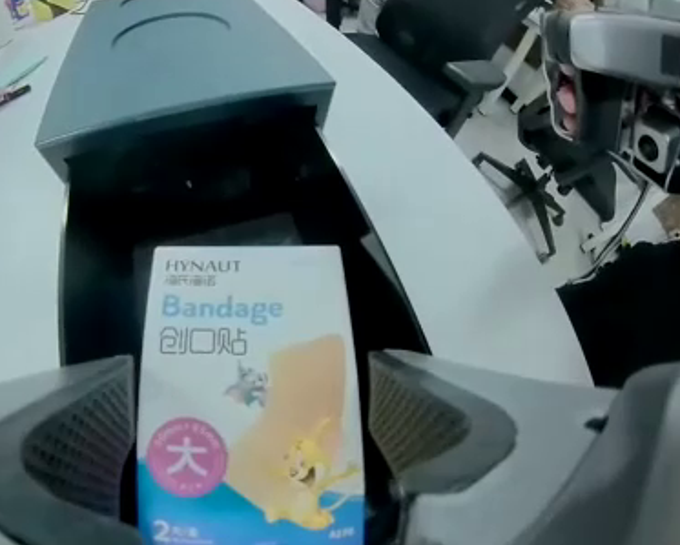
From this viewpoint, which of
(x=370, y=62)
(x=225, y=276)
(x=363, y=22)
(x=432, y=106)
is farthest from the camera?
(x=363, y=22)

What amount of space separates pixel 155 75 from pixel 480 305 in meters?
0.226

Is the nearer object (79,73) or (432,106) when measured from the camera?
(79,73)

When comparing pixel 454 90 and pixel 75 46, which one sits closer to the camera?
pixel 75 46

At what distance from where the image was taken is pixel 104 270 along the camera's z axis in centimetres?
9.7

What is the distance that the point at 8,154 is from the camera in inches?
4.07

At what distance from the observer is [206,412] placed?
0.294ft

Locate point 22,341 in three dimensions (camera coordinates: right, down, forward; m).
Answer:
(-0.161, 0.047, 0.084)

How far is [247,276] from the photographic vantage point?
11.1 centimetres

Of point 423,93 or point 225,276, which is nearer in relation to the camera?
point 225,276

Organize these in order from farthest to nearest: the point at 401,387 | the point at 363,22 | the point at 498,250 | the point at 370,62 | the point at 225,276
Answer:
the point at 363,22, the point at 370,62, the point at 498,250, the point at 225,276, the point at 401,387

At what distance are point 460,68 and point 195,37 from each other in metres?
0.599

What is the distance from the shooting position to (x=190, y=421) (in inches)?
3.41

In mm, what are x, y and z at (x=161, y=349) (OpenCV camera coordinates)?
(-67, 32, 91)

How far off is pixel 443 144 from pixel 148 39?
0.244m

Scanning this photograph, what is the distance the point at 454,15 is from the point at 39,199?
1103 millimetres

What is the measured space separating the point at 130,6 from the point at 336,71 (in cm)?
20.4

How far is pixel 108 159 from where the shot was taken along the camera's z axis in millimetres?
88

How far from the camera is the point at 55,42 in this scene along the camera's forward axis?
156mm

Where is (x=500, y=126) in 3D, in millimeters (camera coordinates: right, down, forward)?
(1384, -1118, 2049)

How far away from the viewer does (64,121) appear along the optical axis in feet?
0.221

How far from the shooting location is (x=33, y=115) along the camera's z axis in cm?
12.0

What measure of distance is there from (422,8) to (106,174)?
110.4 centimetres
